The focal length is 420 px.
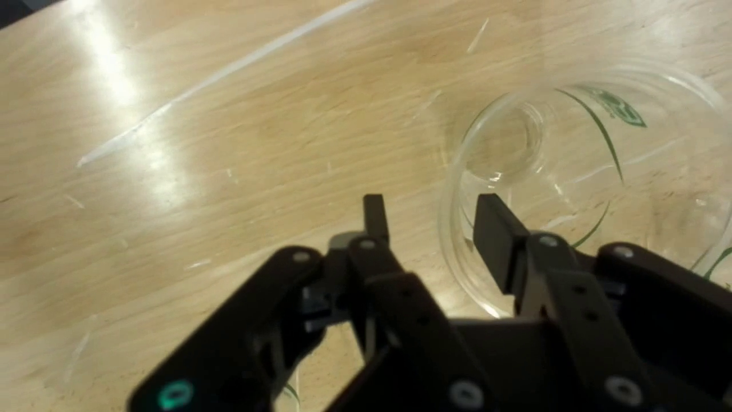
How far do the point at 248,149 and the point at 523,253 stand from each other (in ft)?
0.545

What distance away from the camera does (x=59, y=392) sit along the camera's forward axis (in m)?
0.289

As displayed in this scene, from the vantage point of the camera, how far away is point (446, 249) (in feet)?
0.845

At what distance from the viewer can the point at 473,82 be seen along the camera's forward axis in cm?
22.8

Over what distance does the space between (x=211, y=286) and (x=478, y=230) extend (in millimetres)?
175

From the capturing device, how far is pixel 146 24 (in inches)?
8.67

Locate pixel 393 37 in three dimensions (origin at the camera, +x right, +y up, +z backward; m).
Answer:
(0.014, 0.090, -0.221)

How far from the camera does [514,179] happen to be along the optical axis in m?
0.244

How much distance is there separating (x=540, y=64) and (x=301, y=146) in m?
0.137

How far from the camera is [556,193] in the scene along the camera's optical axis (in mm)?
246

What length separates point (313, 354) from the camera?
0.280 m

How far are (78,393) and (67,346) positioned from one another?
0.038m

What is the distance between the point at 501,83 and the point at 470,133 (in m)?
0.031

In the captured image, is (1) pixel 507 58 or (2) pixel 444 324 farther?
(1) pixel 507 58

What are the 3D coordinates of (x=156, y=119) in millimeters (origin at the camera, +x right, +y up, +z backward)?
(-118, 49, -235)

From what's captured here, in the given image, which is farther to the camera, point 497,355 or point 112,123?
point 112,123

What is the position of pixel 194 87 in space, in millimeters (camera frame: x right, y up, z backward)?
(-94, 66, -229)

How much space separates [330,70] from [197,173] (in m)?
0.097

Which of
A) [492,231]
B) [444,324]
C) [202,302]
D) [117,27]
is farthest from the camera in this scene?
[202,302]

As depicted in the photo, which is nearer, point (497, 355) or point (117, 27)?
point (497, 355)

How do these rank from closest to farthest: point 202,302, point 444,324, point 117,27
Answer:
point 444,324
point 117,27
point 202,302

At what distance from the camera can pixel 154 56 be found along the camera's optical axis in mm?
225

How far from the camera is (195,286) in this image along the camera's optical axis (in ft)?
0.869
